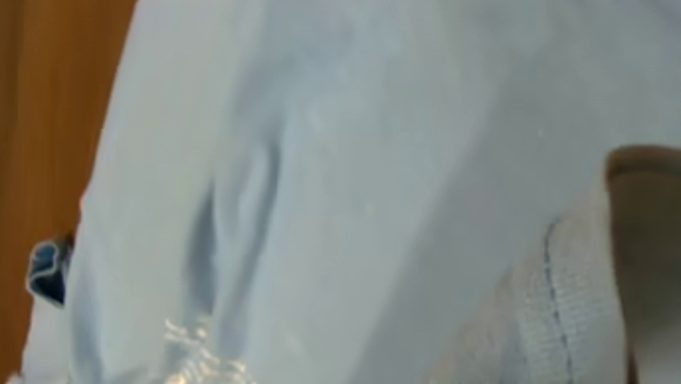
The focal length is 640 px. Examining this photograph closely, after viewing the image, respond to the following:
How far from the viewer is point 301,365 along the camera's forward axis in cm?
27.5

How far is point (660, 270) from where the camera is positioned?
15.3 centimetres

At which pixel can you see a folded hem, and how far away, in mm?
(559, 369), 98 mm

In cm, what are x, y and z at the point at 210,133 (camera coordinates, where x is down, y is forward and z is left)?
(-2.6, 30.2, 5.9)

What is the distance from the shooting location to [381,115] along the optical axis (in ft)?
0.721

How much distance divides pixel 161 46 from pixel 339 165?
0.136 m

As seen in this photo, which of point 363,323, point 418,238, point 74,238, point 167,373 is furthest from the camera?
point 74,238

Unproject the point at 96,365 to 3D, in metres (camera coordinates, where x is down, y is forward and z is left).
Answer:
(0.123, 0.460, 0.171)

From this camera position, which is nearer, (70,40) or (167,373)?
(167,373)

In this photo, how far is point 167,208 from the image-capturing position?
0.345 meters

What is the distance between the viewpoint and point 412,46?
8.11 inches

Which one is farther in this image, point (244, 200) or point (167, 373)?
point (167, 373)

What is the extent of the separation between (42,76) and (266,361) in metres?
0.276

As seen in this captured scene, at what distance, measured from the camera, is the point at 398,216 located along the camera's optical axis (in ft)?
0.723

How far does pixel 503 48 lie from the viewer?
181mm

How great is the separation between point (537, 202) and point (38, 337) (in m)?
0.492

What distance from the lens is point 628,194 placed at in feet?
0.507

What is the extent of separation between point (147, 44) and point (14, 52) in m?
0.206
